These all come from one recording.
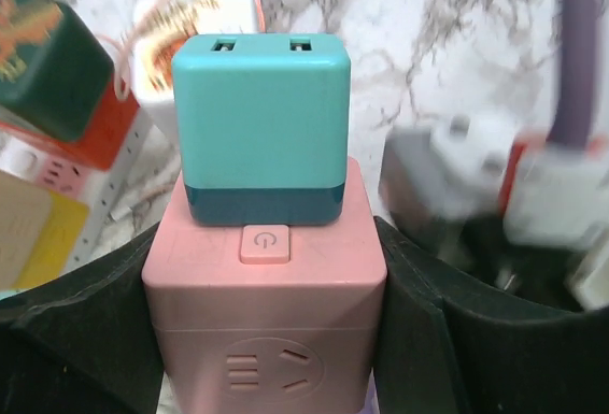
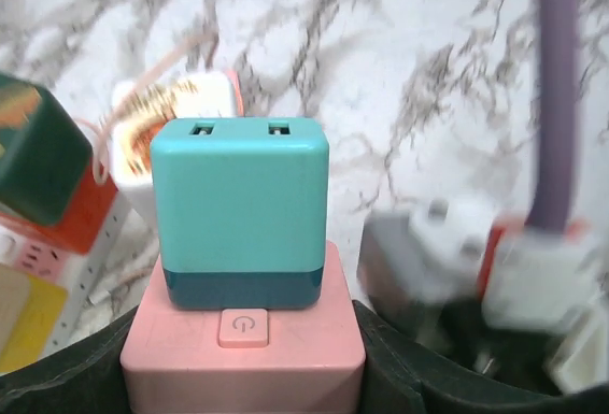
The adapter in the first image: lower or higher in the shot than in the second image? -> higher
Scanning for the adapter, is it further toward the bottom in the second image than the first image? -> yes
